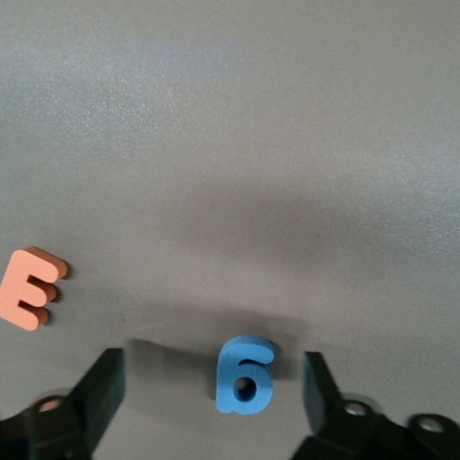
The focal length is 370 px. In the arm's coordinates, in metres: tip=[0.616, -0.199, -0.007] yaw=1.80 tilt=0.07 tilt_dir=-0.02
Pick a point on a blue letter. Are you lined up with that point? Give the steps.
Blue letter: pixel (245, 356)
Where the gripper would land: (213, 374)
Gap right in the picture ≈ 0.015 m
Gap up in the picture ≈ 0.013 m
Picture right, in the arm's axes = (cos(yaw), sin(yaw)) = (cos(1.80), sin(1.80)) = (-0.227, 0.974)
Picture up, in the arm's axes = (-sin(yaw), cos(yaw)) = (-0.974, -0.227)
Move = gap right * picture right + gap up * picture up = 0.015 * (-0.227, 0.974) + 0.013 * (-0.974, -0.227) = (-0.016, 0.012) m
New position = tip + move = (0.616, -0.199) + (-0.016, 0.012) = (0.600, -0.187) m
Distance to move = sqrt((-0.016)^2 + 0.012^2) = 0.02000 m
Lined up (within 0.02 m)? 0.02000 >= 0.02, so no
